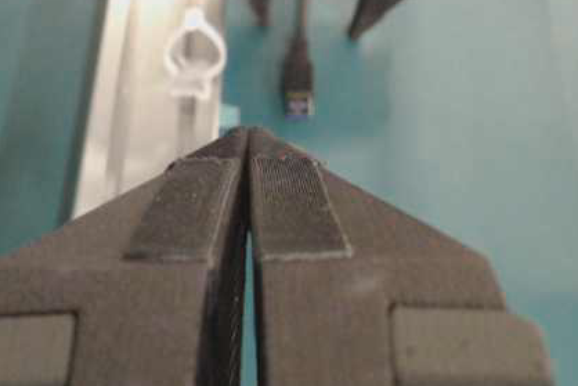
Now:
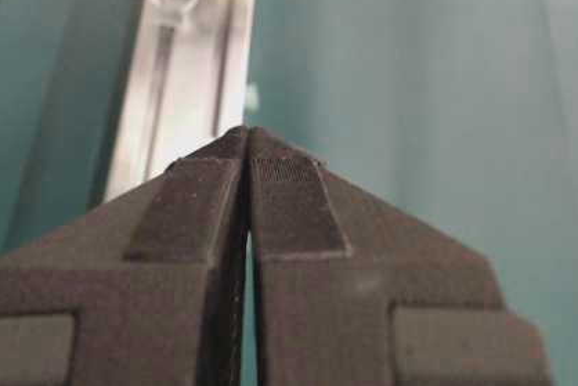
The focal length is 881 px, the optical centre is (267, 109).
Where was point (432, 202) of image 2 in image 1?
[413, 74]
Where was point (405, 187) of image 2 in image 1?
[387, 61]
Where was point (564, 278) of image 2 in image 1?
[543, 141]
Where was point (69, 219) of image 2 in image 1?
[62, 100]
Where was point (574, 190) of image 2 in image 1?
[553, 59]
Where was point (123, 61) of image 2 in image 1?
out of view
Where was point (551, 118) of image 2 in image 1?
out of view
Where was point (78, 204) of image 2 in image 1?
[70, 86]
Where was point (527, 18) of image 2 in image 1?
out of view
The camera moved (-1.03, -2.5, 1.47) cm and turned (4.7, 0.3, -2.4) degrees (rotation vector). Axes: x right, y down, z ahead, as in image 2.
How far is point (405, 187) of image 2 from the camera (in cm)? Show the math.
Same point in image 1: (387, 61)
Lens distortion: small
Corrected for the turn = (387, 61) rotated by (-4.7, -0.3, 2.4) degrees = (383, 138)
Disparity in y = 138 − 187 = -49 px
Pixels from centre = 138 − 109 = 29 px
Depth = (focal length × move down − pixels from centre × move ahead) ÷ disparity = (881 × (-2.5) − 29 × 1.47) ÷ (-49) = (-2202.5 − 42.63) ÷ (-49) = -2245.13 ÷ (-49) = 45.8 cm
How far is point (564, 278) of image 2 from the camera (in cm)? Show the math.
Same point in image 1: (543, 141)
Lens distortion: small
Corrected for the turn = (543, 141) rotated by (-4.7, -0.3, 2.4) degrees = (537, 225)
Disparity in y = 225 − 278 = -53 px
Pixels from centre = 225 − 109 = 116 px
Depth = (focal length × move down − pixels from centre × move ahead) ÷ disparity = (881 × (-2.5) − 116 × 1.47) ÷ (-53) = (-2202.5 − 170.52) ÷ (-53) = -2373.02 ÷ (-53) = 44.8 cm
